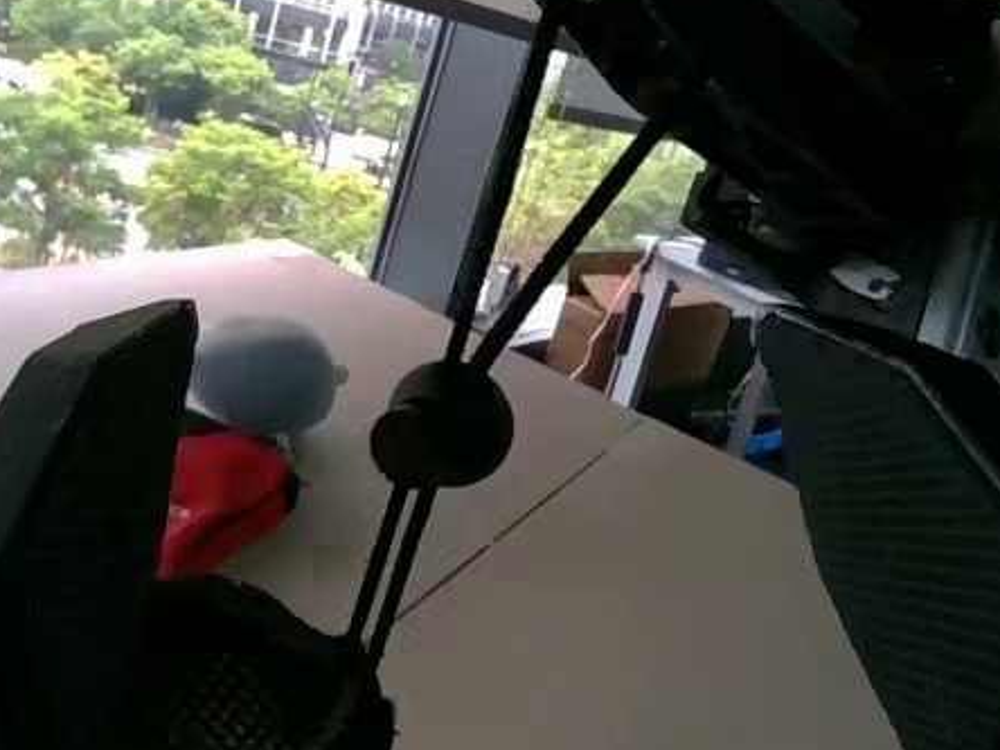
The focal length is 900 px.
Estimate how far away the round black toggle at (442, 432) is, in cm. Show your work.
Actual span ≈ 1.7 cm
Endpoints: (442, 361), (442, 485)
Span in pixels = 485 − 361 = 124 px
Depth = focal length × actual span / span in pixels = 900 × 1.7 / 124 = 12.3 cm
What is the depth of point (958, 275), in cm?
12.3
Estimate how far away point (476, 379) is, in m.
0.122
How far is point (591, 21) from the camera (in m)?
0.113
